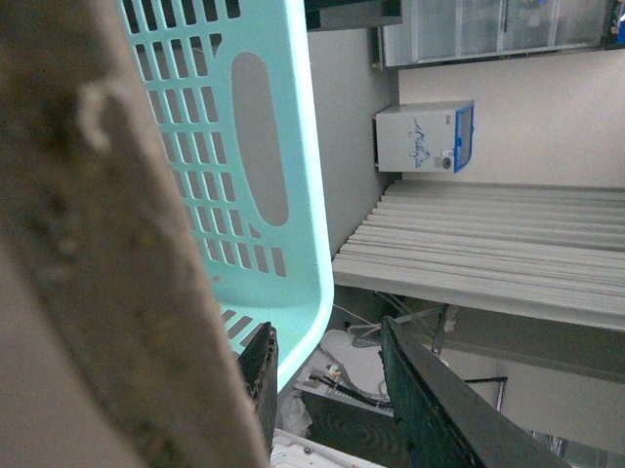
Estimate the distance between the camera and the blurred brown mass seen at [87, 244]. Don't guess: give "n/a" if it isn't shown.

4.7 cm

